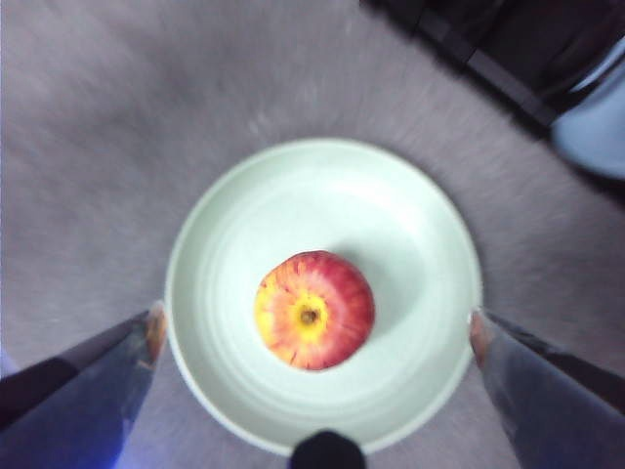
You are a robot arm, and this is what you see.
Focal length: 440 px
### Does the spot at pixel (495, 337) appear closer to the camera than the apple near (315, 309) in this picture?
Yes.

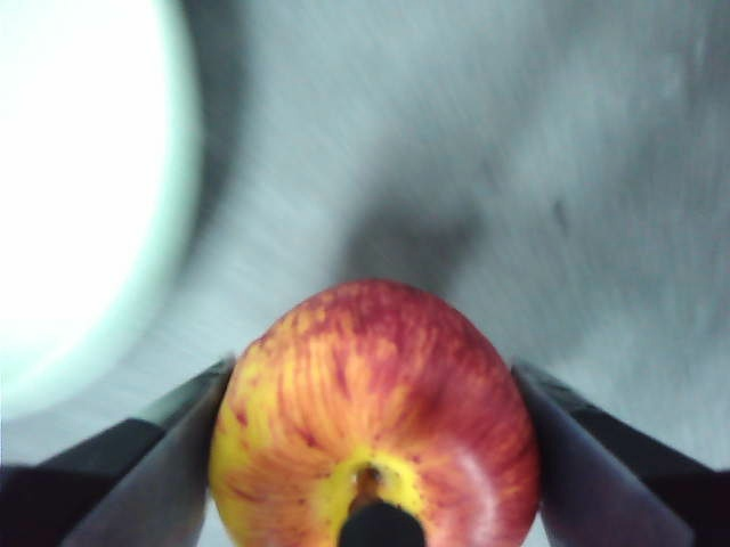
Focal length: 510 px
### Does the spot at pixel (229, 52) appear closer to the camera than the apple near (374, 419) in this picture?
No.

